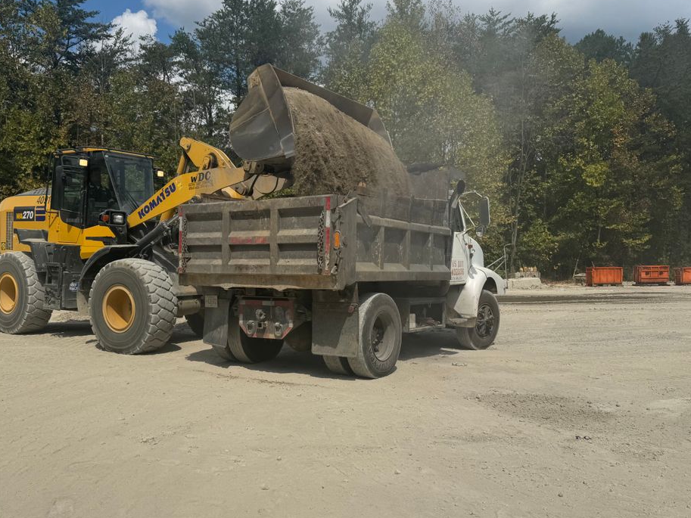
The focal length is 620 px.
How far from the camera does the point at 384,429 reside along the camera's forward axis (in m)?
5.10

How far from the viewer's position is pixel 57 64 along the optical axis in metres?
36.4

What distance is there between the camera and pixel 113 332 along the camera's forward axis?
8826 millimetres

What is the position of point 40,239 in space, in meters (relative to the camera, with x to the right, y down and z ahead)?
(-5.75, -0.37, 11.38)

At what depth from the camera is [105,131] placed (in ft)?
87.4

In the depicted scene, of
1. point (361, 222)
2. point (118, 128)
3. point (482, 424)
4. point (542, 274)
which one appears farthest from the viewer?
point (542, 274)

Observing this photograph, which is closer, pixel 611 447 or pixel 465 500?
pixel 465 500

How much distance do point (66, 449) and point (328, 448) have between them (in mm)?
1949

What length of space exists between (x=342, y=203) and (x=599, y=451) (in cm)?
332

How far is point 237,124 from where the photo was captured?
7782 millimetres

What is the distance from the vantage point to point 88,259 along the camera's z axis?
389 inches

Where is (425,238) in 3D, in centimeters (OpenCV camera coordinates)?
(105, -26, 823)

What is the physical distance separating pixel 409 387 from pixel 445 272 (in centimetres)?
235

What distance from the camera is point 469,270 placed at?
960 centimetres

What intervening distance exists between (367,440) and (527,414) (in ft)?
5.89

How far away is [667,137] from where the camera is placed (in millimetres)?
44976

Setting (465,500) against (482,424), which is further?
(482,424)

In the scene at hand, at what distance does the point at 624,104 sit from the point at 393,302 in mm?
41163

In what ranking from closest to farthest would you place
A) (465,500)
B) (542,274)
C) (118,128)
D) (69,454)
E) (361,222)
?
(465,500)
(69,454)
(361,222)
(118,128)
(542,274)

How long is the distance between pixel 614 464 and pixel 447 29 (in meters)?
30.4

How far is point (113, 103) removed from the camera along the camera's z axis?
1081 inches

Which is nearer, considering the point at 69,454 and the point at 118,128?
the point at 69,454

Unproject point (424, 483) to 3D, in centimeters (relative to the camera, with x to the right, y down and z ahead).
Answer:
(50, 144, 393)
